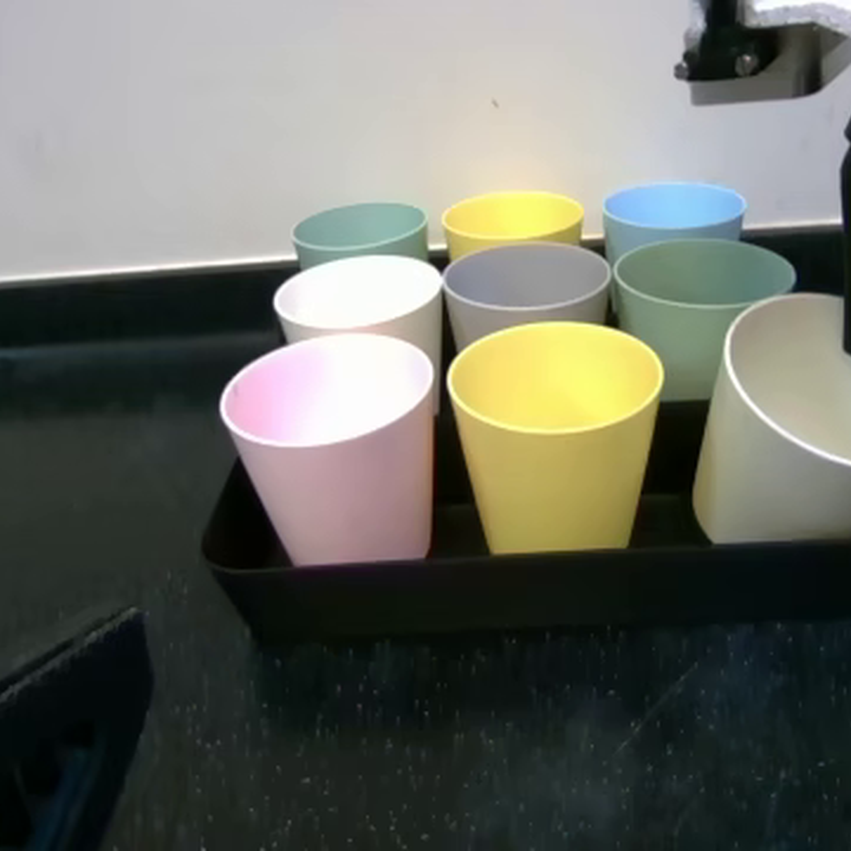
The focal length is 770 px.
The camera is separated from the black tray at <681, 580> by 267mm.
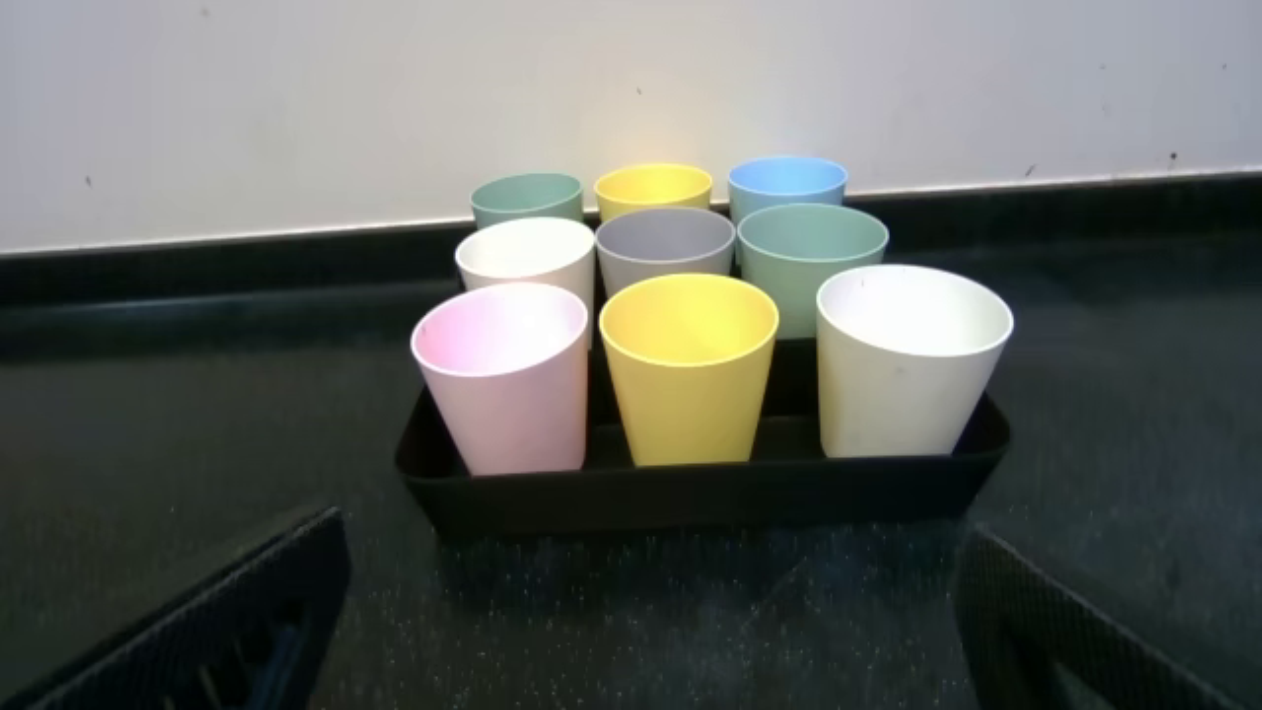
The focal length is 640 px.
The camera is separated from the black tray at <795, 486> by 266mm.
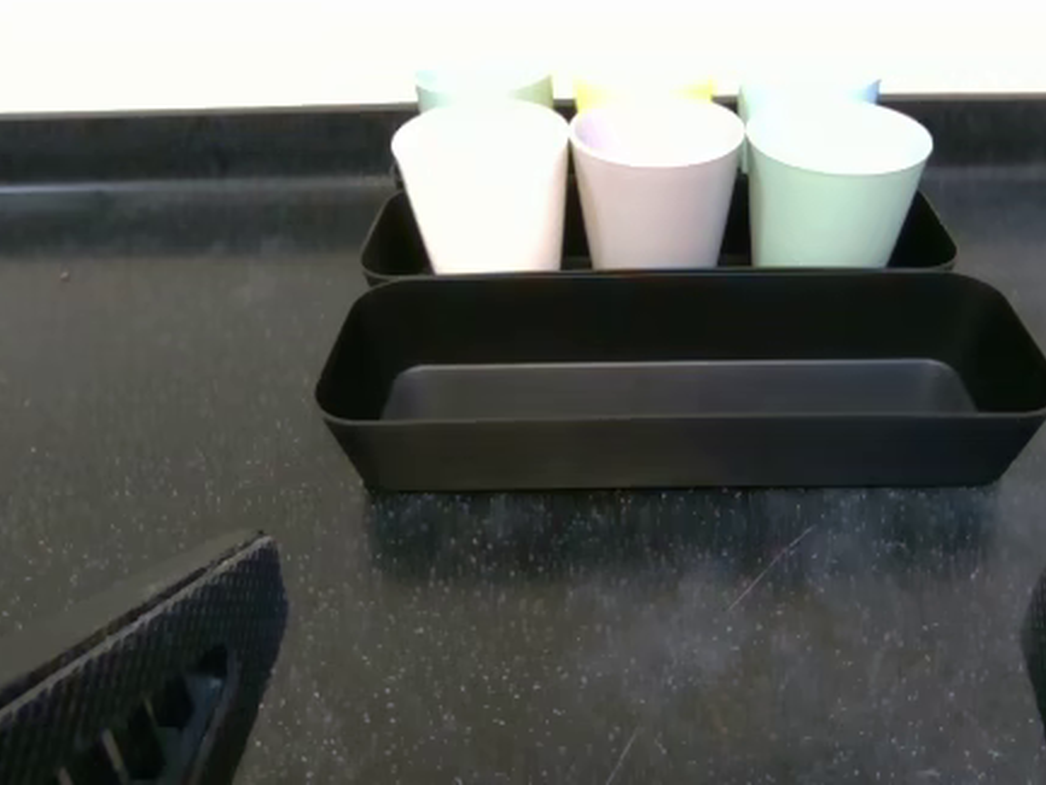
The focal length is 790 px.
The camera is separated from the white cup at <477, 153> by 353mm.
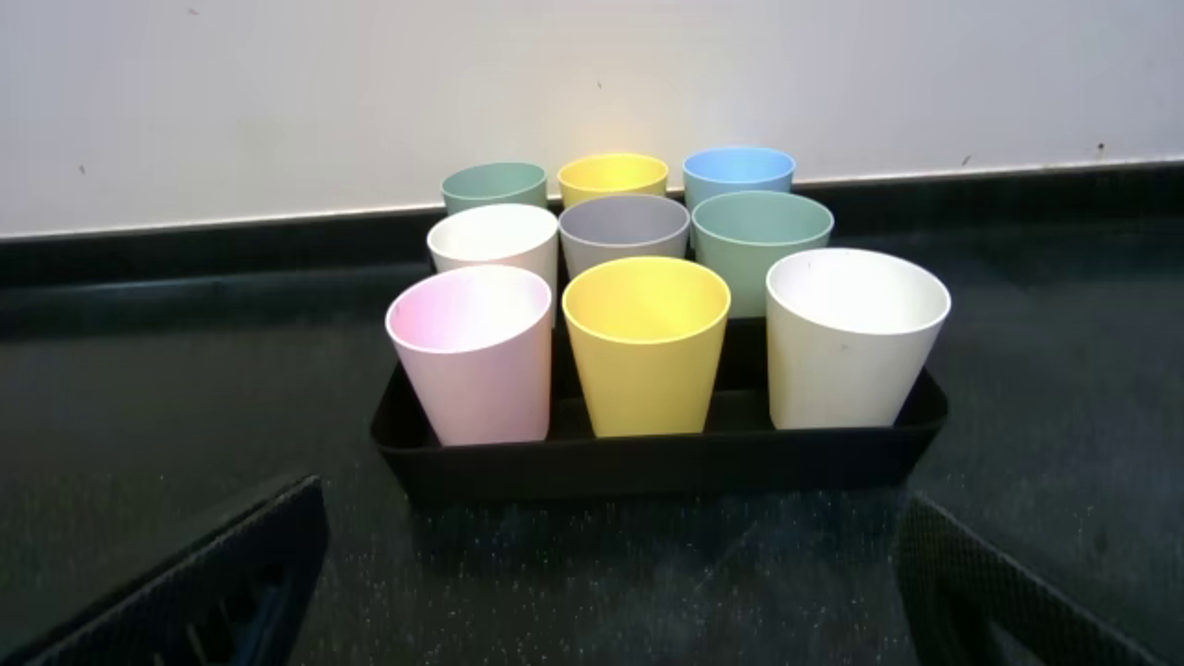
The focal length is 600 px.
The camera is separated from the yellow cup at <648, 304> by 299mm.
